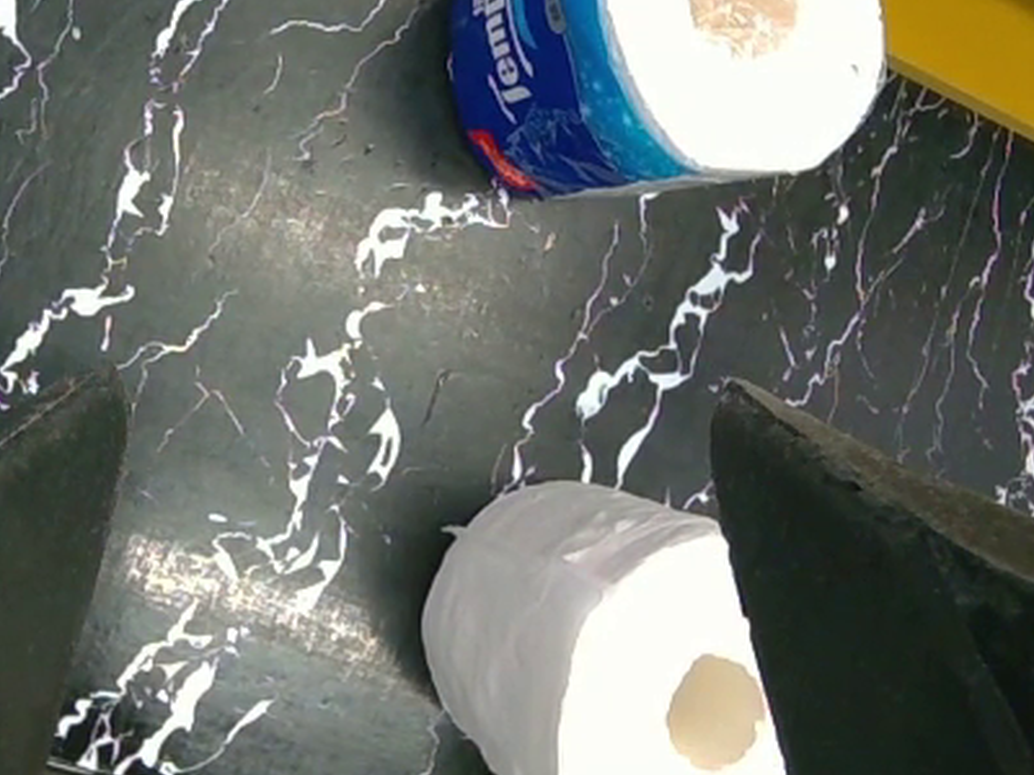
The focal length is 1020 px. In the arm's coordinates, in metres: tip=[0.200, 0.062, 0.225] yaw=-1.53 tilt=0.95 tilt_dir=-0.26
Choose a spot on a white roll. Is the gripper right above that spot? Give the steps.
White roll: pixel (588, 639)
Spot straight below the gripper: (180, 333)
Offset right in the image: about 0.098 m
Offset up in the image: about -0.084 m
Image right, in the arm's axes = (cos(yaw), sin(yaw)) = (cos(-1.53), sin(-1.53)) = (0.041, -0.999)
Image up, in the arm's axes = (-sin(yaw), cos(yaw)) = (0.999, 0.041)
Move = offset right * image right + offset up * image up = 0.098 * (0.041, -0.999) + (-0.084) * (0.999, 0.041) = (-0.080, -0.101) m
Target = tip + move = (0.200, 0.062) + (-0.080, -0.101) = (0.120, -0.039) m
Length of the move = sqrt((-0.080)^2 + (-0.101)^2) = 0.129 m
Lined up (within 0.02 m)? 0.129 >= 0.02, so no
